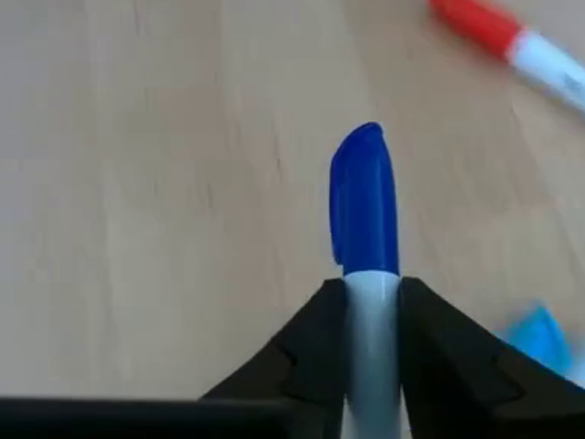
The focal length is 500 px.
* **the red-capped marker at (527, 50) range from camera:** 167 millimetres.
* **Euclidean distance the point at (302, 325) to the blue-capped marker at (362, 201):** 39 millimetres.
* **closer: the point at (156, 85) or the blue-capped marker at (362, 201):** The blue-capped marker at (362, 201).
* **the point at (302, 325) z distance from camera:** 82 millimetres.
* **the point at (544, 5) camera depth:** 188 millimetres.
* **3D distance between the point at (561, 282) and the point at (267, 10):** 145 millimetres.
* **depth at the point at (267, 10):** 194 millimetres.
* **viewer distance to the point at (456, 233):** 157 millimetres.
